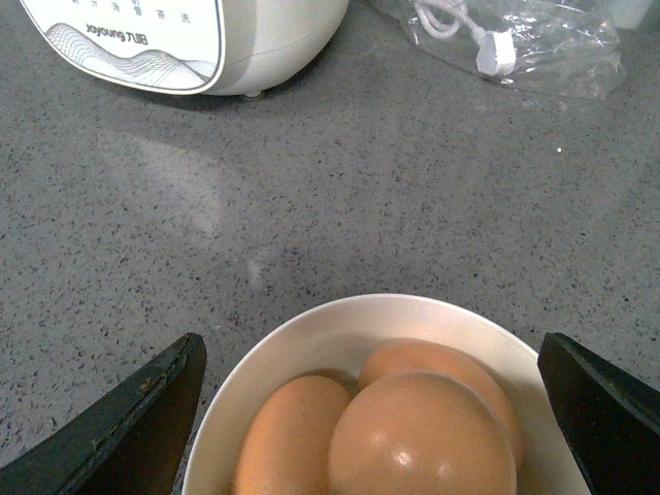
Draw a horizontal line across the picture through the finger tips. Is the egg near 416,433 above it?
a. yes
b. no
b. no

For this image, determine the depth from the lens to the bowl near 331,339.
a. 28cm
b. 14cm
b. 14cm

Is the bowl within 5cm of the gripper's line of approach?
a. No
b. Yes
b. Yes

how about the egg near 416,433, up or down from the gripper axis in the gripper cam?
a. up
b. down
b. down

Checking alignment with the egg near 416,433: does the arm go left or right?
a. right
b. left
a. right

